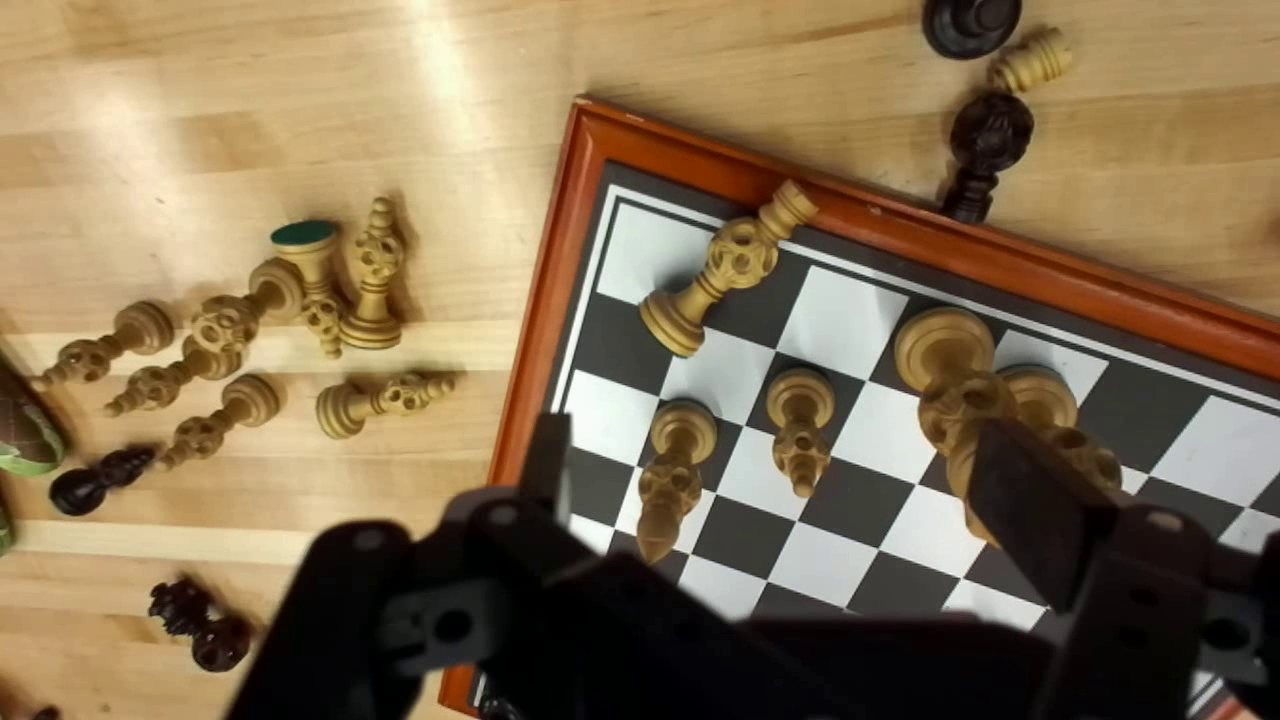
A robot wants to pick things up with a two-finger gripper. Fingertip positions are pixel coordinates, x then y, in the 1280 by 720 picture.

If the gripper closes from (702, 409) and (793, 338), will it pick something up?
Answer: No

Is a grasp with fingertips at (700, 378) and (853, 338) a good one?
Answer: No

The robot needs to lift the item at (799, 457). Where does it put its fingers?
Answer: [[756, 463], [851, 400]]

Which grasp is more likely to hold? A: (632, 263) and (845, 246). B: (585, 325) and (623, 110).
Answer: A

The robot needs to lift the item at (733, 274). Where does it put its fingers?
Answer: [[686, 221], [774, 297]]

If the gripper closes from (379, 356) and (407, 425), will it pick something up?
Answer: Yes

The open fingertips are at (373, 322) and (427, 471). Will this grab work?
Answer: No

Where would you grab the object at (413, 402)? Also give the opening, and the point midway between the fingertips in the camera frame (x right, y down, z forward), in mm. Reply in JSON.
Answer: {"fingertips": [[382, 355], [408, 425]], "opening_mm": 40, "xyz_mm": [-126, 15, 374]}

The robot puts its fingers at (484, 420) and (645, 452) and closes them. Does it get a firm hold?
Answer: No

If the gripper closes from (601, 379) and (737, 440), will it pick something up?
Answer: No

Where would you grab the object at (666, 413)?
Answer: [[597, 450], [739, 530]]

